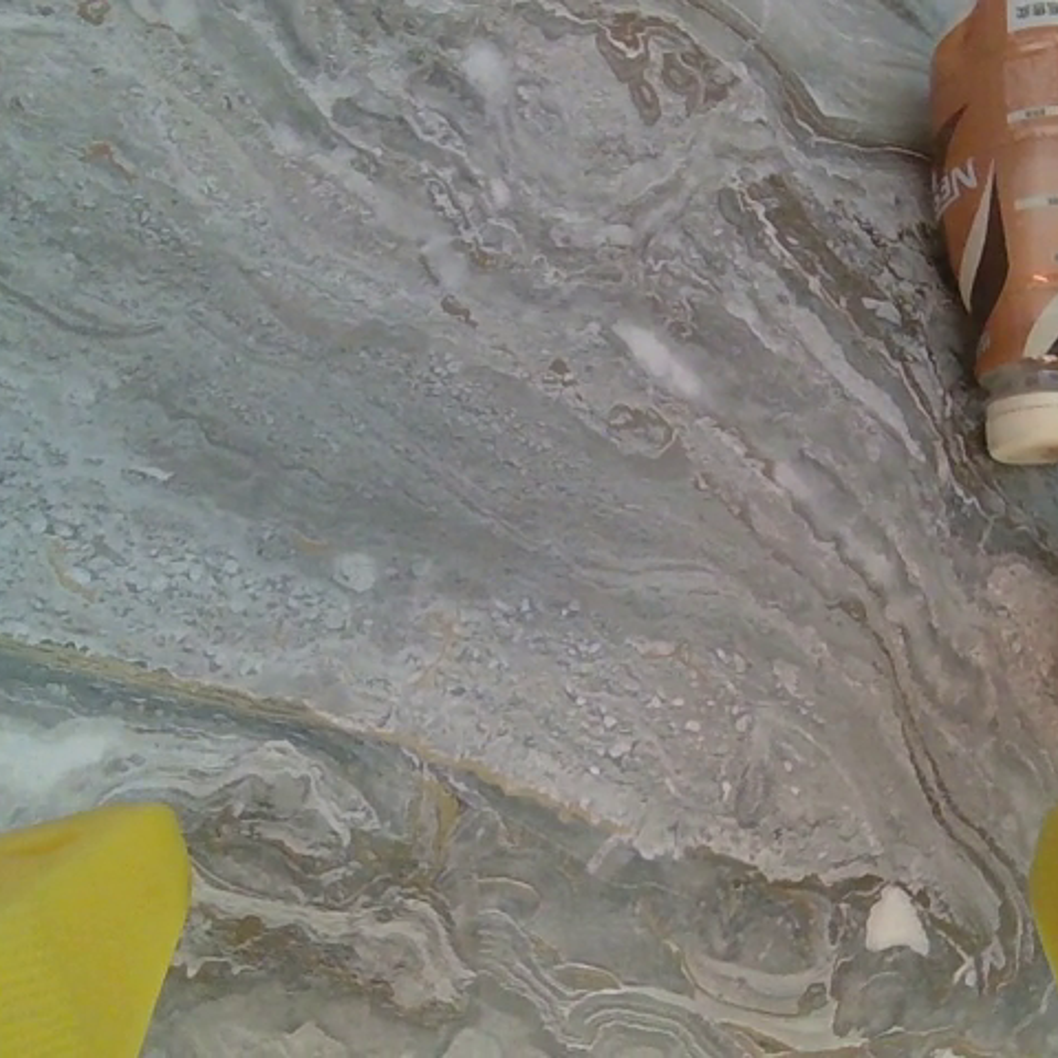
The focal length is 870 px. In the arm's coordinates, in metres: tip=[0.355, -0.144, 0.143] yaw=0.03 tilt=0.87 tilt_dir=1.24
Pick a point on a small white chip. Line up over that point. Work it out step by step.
Small white chip: at (898, 922)
Going straight down, the gripper lands at: (405, 848)
Offset right in the image ≈ 0.140 m
Offset up in the image ≈ -0.021 m
Image right, in the arm's axes = (cos(yaw), sin(yaw)) = (cos(0.03), sin(0.03)) = (1.000, 0.030)
Image up, in the arm's axes = (-sin(yaw), cos(yaw)) = (-0.030, 1.000)
Move = offset right * image right + offset up * image up = 0.140 * (1.000, 0.030) + (-0.021) * (-0.030, 1.000) = (0.141, -0.017) m
Goal = tip + move = (0.355, -0.144) + (0.141, -0.017) = (0.496, -0.161) m
Length of the move = sqrt(0.141^2 + (-0.017)^2) = 0.142 m
Lined up before moving (within 0.02 m)? 0.142 >= 0.02, so no
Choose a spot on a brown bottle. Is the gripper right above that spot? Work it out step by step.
Brown bottle: at (1019, 197)
Going straight down, the gripper lands at: (405, 848)
Offset right in the image ≈ 0.181 m
Offset up in the image ≈ 0.204 m
Image right, in the arm's axes = (cos(yaw), sin(yaw)) = (cos(0.03), sin(0.03)) = (1.000, 0.030)
Image up, in the arm's axes = (-sin(yaw), cos(yaw)) = (-0.030, 1.000)
Move = offset right * image right + offset up * image up = 0.181 * (1.000, 0.030) + 0.204 * (-0.030, 1.000) = (0.175, 0.209) m
Goal = tip + move = (0.355, -0.144) + (0.175, 0.209) = (0.530, 0.065) m
Length of the move = sqrt(0.175^2 + 0.209^2) = 0.273 m
Lined up (within 0.02 m)? 0.273 >= 0.02, so no
